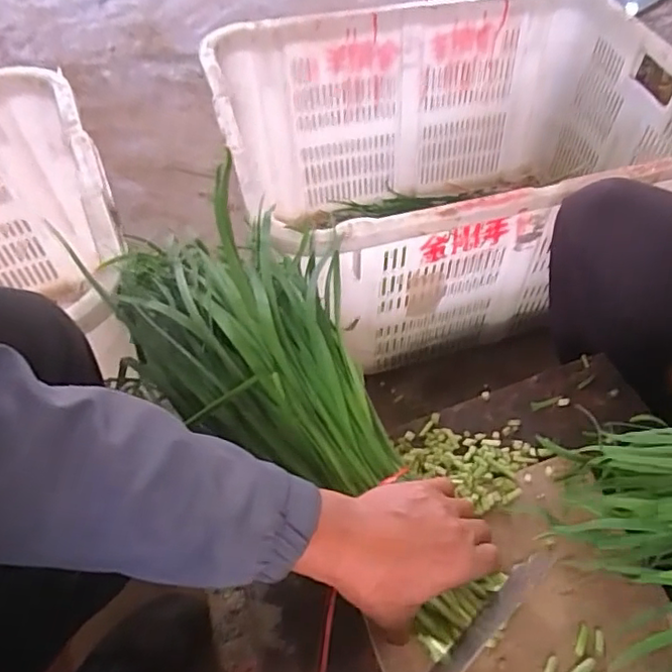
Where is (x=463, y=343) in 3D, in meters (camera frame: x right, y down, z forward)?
(0.207, 0.012, 0.959)

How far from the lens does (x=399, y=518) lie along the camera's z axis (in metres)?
0.428

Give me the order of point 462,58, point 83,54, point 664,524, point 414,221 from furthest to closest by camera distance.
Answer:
point 83,54 → point 462,58 → point 414,221 → point 664,524

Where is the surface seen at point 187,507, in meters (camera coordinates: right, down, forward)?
(-0.084, 0.098, 0.361)

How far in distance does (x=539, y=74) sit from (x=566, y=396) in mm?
744

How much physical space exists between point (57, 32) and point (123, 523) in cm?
157.3

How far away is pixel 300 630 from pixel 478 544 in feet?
0.544

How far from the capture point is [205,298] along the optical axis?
0.565 meters

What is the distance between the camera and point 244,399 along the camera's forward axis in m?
0.513

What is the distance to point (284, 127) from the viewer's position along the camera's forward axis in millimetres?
1020

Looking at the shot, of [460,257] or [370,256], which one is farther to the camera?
[460,257]

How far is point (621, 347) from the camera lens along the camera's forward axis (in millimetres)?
711

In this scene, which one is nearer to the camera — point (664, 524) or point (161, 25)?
point (664, 524)

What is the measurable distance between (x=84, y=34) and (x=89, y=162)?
42.60 inches

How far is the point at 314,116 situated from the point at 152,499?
0.808m

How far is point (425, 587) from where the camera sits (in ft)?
1.360

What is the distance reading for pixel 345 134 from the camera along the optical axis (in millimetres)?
1069

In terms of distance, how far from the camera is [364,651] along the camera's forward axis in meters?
0.480

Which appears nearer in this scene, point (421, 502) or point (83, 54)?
point (421, 502)

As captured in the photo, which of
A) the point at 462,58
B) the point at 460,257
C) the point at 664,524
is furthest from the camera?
the point at 462,58

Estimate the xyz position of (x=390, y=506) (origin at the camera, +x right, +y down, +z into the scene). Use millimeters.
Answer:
(40, 122, 435)

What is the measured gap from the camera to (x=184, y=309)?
1.839ft

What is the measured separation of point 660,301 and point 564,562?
33.3cm
